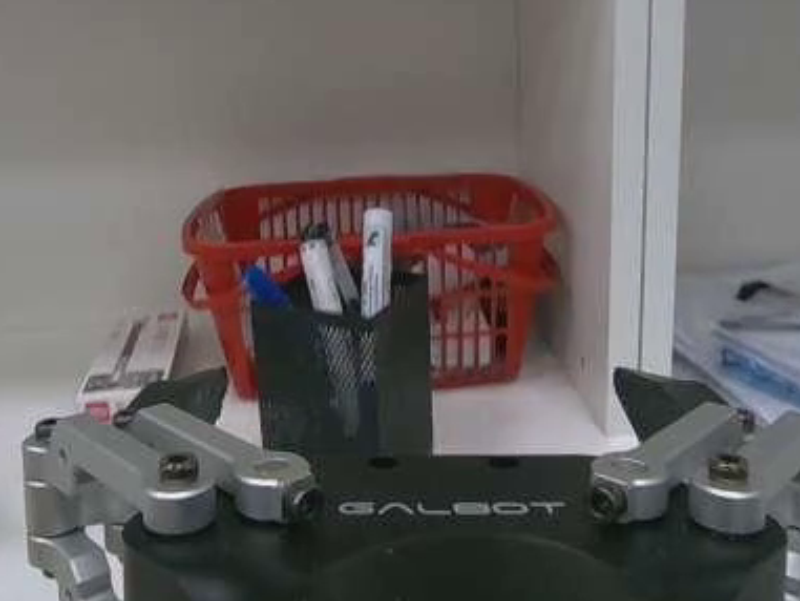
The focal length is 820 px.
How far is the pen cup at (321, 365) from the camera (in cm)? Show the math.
Real size ≈ 9.4 cm
Opposite edges: (257, 367), (430, 364)
Apparent size = √((430 - 257)² + (367 - 364)²) = 173 px
Depth = focal length · real size / apparent size = 820 · 9.4 / 173 = 44.6 cm
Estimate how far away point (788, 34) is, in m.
0.676
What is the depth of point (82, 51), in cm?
65.0
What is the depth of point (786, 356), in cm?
49.0
